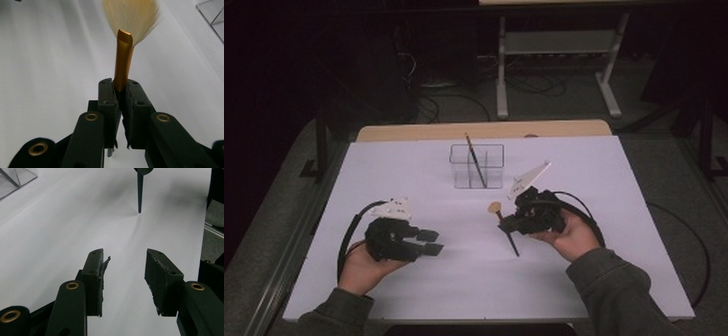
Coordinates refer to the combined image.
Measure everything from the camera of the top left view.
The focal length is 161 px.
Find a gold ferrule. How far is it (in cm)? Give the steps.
Position in the image: (123, 57)
Edge pixels: (121, 92), (126, 31)
Apparent span = √((126 − 121)² + (92 − 31)²) = 61 px
Actual span ≈ 3.5 cm
Distance from the camera = focal length × actual span ÷ apparent span = 161 × 3.5 ÷ 61 = 9.2 cm
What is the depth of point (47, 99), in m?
0.209
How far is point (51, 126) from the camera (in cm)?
19.5
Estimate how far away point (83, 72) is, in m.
0.219
